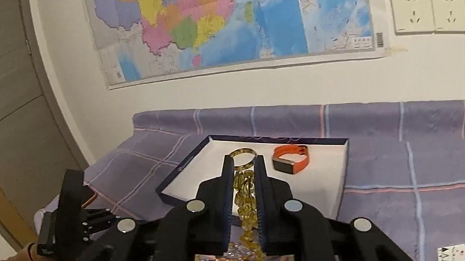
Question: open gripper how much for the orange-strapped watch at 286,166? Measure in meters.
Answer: 0.064

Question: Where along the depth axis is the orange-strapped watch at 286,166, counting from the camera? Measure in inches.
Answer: 14.1

